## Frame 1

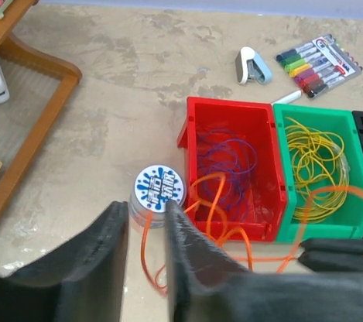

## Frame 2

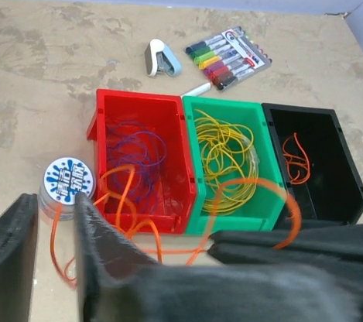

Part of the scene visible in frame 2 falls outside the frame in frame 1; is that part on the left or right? right
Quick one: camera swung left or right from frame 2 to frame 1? left
